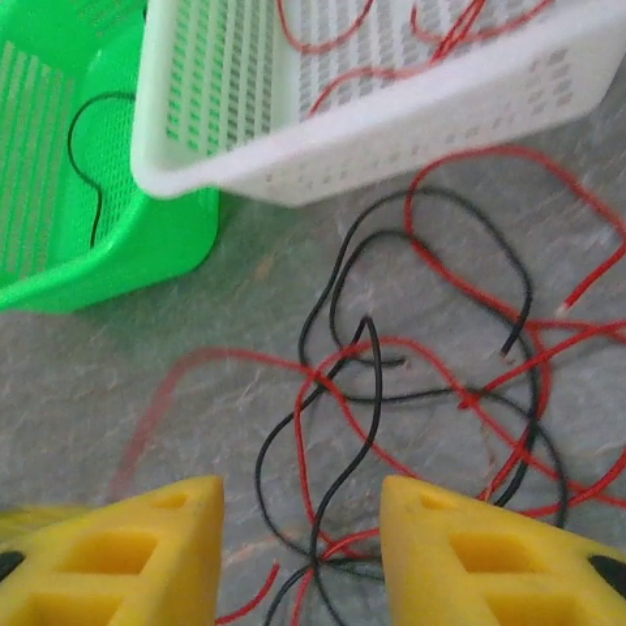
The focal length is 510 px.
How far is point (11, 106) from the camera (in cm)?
48.6
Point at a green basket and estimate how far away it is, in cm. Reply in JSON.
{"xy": [12, 248], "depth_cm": 45.2}
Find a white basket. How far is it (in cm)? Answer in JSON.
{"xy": [226, 90], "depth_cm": 33.3}
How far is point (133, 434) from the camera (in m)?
0.371
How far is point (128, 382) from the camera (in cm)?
39.0
